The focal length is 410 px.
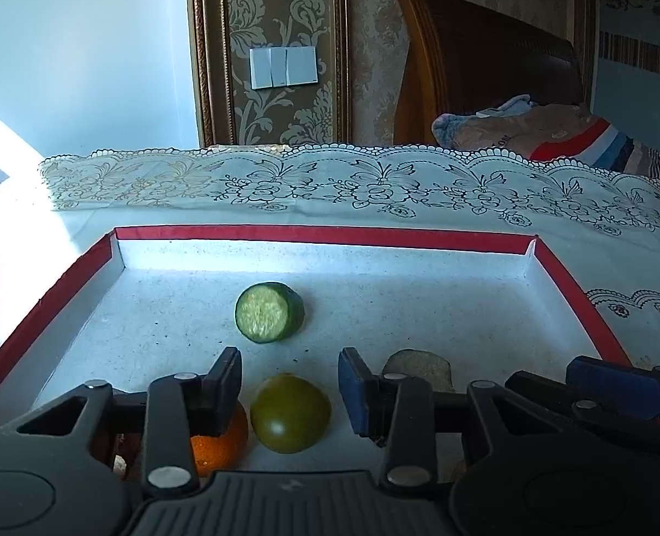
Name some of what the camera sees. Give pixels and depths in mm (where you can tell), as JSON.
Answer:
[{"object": "shallow red-rimmed tray", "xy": [322, 234], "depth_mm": 273}, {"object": "green tomato", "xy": [291, 412], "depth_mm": 153}, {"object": "orange", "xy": [221, 442]}]

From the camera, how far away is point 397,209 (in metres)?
0.383

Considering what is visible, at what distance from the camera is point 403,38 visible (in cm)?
107.8

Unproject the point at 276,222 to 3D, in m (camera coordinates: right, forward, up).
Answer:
(-0.047, 0.355, 0.040)

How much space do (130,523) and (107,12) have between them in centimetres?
83.3

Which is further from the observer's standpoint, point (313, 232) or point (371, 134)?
point (371, 134)

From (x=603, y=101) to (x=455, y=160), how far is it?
128.50 inches

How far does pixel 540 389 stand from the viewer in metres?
0.130

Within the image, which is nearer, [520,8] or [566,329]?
[566,329]

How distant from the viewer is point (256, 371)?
0.208 m

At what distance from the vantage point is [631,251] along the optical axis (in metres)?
0.327

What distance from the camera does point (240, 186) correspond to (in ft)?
1.420

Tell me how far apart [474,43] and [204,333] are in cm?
135.4

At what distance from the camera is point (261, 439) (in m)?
0.155

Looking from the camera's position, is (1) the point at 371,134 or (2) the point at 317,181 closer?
(2) the point at 317,181

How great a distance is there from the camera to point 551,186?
46.4cm

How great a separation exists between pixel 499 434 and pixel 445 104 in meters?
1.166

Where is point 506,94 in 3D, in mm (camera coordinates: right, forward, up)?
(684, 1348, 646)
